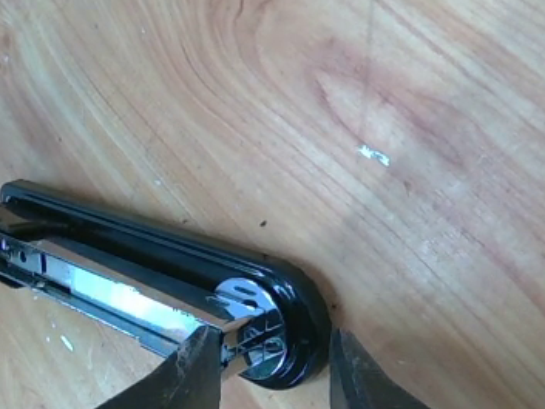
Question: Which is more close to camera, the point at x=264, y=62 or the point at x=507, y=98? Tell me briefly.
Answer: Should be the point at x=507, y=98.

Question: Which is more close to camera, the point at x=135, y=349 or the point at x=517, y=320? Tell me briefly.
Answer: Should be the point at x=517, y=320.

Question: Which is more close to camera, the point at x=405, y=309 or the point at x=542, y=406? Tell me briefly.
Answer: Should be the point at x=542, y=406.

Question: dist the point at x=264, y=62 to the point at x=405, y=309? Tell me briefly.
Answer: Looks like 79 mm.

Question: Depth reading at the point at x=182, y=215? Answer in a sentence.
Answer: It's about 194 mm away.

